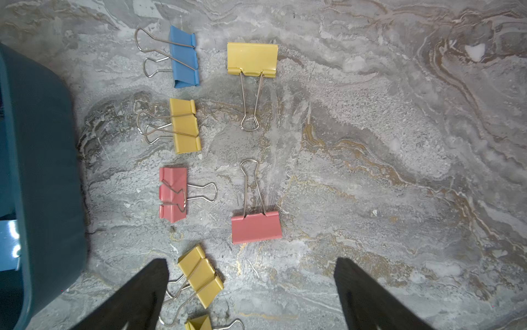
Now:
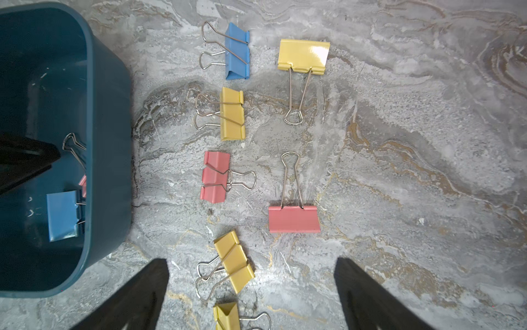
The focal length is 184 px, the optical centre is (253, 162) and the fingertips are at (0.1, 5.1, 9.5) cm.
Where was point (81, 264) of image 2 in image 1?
[26, 307]
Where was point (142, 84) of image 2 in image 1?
[80, 98]
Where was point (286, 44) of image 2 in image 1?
[234, 48]
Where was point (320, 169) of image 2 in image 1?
[279, 174]
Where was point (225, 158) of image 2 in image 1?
[181, 173]
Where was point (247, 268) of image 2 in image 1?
[215, 281]
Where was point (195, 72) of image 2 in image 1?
[140, 81]
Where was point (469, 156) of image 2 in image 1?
[413, 148]
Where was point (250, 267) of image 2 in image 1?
[218, 279]
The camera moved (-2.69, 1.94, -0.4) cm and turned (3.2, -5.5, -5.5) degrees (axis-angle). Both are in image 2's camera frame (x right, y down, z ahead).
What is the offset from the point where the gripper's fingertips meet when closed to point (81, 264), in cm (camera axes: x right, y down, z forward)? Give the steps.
Same point in image 1: (26, 307)
Lens distortion: small
With the camera's turn undone = (26, 307) rotated by (-3.2, 5.5, 5.5) degrees = (46, 287)
Shift in x = 46 - 81 = -35 px
Pixels from centre = 46 - 253 = -207 px
Depth = (focal length · move right - pixels from centre · move ahead) / shift = (184 · (-2.69) - (-207) · (-0.4)) / (-35) = (-494.96 - 82.8) / (-35) = -577.76 / (-35) = 16.5 cm
Right of the camera ≈ -15.4 cm
Down from the camera ≈ 8.5 cm
Offset = (right, down, depth) - fingertips = (-15.4, 8.5, 16.5) - (0.1, 5.1, 9.5) = (-15.5, 3.4, 7.0) cm
Would closing now pinch that exact spot? no
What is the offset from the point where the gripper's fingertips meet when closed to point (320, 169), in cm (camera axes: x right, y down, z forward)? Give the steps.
Same point in image 1: (279, 174)
Lens distortion: small
With the camera's turn undone = (279, 174) rotated by (-3.2, 5.5, 5.5) degrees = (296, 188)
Shift in x = 296 - 320 = -24 px
Pixels from centre = 296 - 253 = 43 px
Depth = (focal length · move right - pixels from centre · move ahead) / shift = (184 · (-2.69) - 43 · (-0.4)) / (-24) = (-494.96 - (-17.2)) / (-24) = -477.76 / (-24) = 19.9 cm
Right of the camera = (x - centre x) · depth / focal length = (320 - 253) · 19.9 / 184 = 7.2 cm
Down from the camera = (y - centre y) · depth / focal length = (169 - 162) · 19.9 / 184 = 0.8 cm
Offset = (right, down, depth) - fingertips = (7.2, 0.8, 19.9) - (0.1, 5.1, 9.5) = (7.1, -4.3, 10.4) cm
Would closing now pinch that exact spot? no
